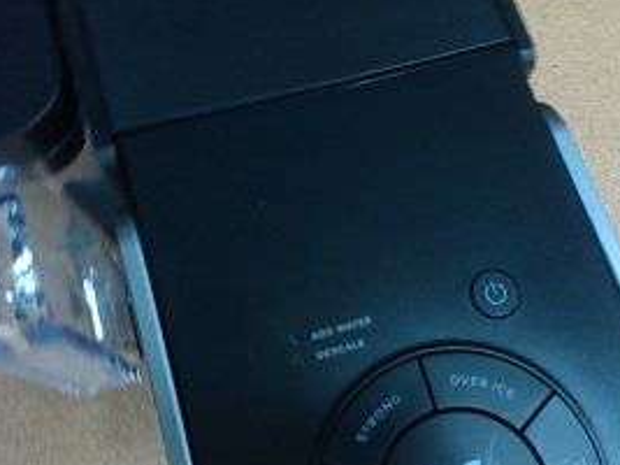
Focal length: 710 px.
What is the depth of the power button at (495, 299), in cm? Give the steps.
Actual span ≈ 1.1 cm
Endpoints: (495, 270), (495, 317)
Span in the image = 317 − 270 = 47 px
Depth = focal length × actual span ÷ span in the image = 710 × 1.1 ÷ 47 = 16.6 cm
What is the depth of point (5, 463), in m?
0.433
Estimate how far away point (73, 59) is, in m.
0.182
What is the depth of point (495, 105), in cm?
18.8
